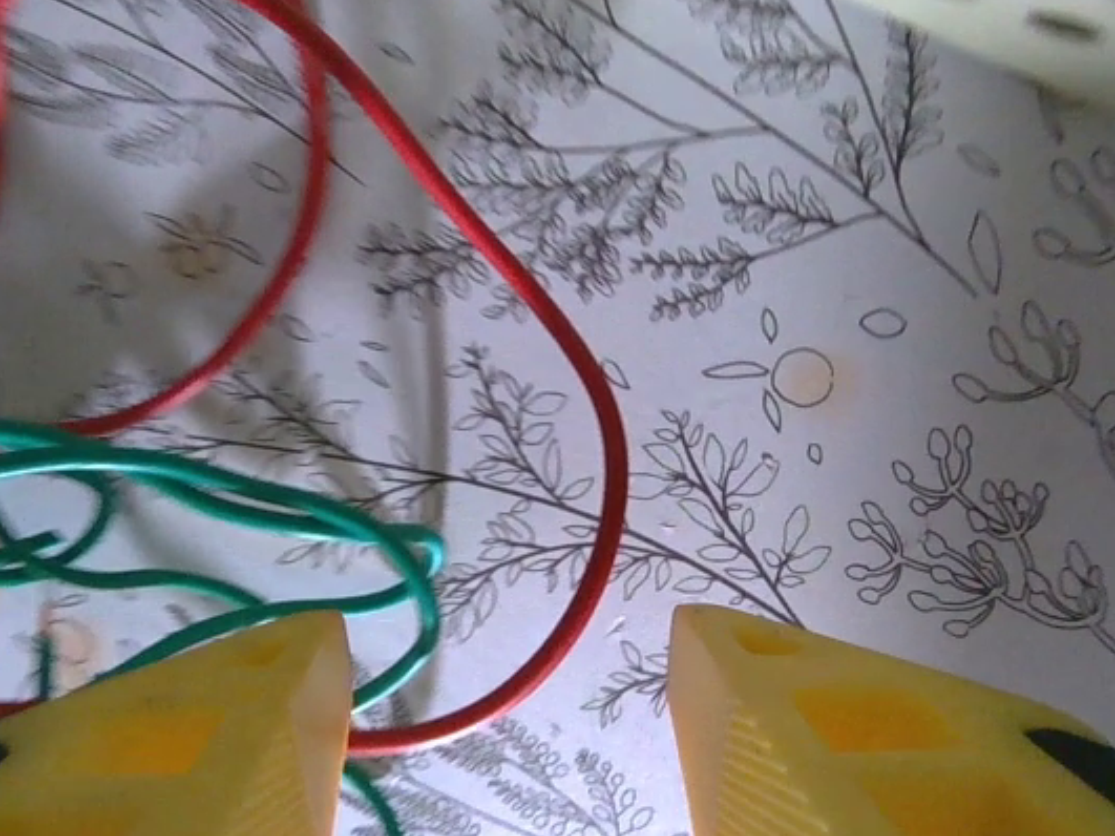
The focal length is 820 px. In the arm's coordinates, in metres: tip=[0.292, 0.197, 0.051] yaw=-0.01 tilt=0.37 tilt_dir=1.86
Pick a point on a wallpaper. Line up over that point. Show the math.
Wallpaper: at (855, 263)
Where the gripper would land: (533, 541)
Error right in the picture ≈ 0.048 m
Error up in the picture ≈ 0.042 m
Picture right, in the arm's axes = (cos(yaw), sin(yaw)) = (cos(-0.01), sin(-0.01)) = (1.000, -0.010)
Picture up, in the arm's axes = (-sin(yaw), cos(yaw)) = (0.010, 1.000)
Move = error right * picture right + error up * picture up = 0.048 * (1.000, -0.010) + 0.042 * (0.010, 1.000) = (0.048, 0.042) m
Goal = tip + move = (0.292, 0.197) + (0.048, 0.042) = (0.340, 0.239) m
Length of the move = sqrt(0.048^2 + 0.042^2) = 0.064 m
Lined up before the move (within 0.02 m)? 0.064 >= 0.02, so no
